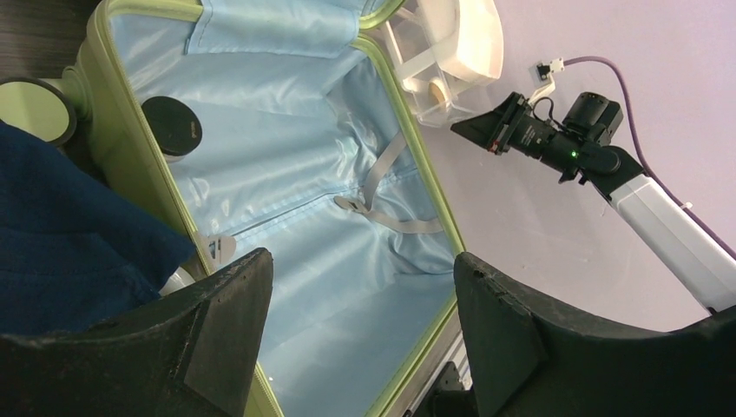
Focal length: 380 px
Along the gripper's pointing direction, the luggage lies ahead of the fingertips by 28.0 centimetres.
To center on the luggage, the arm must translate left.
